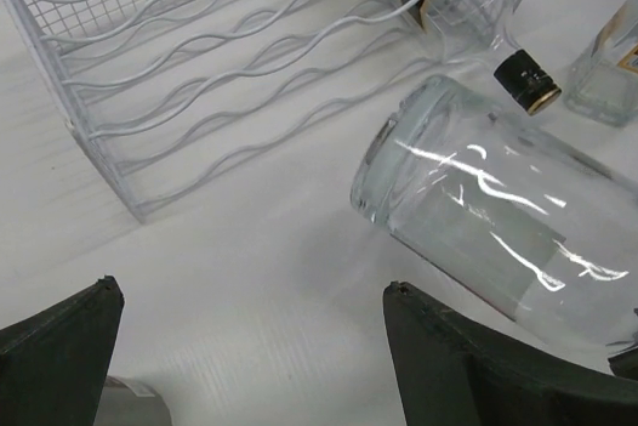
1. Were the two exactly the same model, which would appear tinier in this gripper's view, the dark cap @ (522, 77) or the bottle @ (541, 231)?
the dark cap
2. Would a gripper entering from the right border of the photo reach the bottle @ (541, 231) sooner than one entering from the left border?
yes
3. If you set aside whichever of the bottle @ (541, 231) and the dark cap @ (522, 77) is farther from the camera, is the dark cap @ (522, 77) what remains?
no
